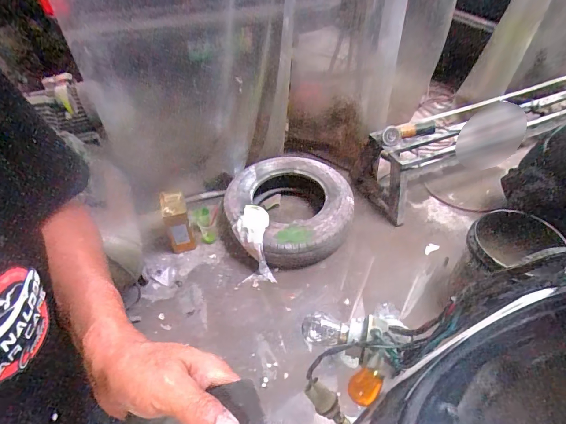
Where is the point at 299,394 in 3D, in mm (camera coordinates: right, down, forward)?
(58, 649, 1248)

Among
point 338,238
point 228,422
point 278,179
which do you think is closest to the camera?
point 228,422

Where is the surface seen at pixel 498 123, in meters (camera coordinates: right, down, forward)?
(1.370, -0.563, 2.234)

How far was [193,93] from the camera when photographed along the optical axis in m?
1.654

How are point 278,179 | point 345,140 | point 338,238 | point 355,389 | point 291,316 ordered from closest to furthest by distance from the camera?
point 355,389 < point 291,316 < point 338,238 < point 278,179 < point 345,140

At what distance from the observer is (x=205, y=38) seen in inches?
64.09

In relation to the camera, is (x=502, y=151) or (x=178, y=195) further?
(x=502, y=151)

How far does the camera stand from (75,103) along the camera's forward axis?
1.401m

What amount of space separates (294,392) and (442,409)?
1231mm

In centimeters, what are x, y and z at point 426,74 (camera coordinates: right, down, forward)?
(99.4, -95.8, 244.3)

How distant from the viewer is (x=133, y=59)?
137.6cm

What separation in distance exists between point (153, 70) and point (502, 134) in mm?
2098

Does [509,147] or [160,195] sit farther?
[509,147]

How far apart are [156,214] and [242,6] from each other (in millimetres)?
1185

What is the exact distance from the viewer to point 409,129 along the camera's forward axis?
186.6 centimetres

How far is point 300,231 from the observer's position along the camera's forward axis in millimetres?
1562

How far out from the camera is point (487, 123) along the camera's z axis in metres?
2.218

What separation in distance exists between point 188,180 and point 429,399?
5.906 ft

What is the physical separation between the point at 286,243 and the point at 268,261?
131 mm

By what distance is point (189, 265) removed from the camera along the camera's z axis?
63.07 inches

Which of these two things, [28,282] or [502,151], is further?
[502,151]

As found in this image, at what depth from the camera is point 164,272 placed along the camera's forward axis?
1554mm
